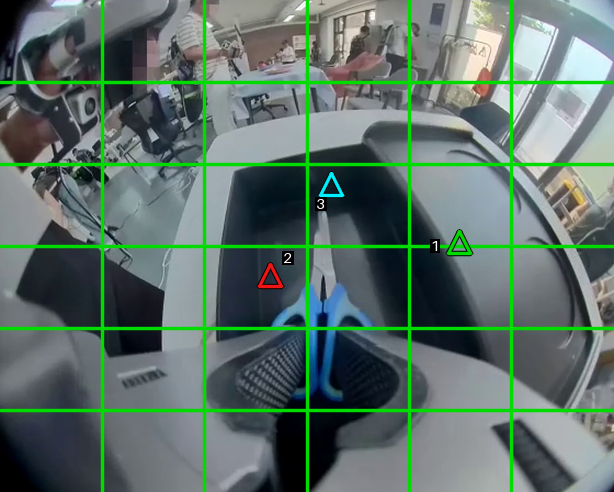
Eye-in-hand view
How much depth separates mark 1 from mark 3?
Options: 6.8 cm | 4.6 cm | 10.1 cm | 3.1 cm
10.1 cm

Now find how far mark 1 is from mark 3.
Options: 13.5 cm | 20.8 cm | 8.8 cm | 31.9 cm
13.5 cm

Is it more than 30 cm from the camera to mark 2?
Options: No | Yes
No

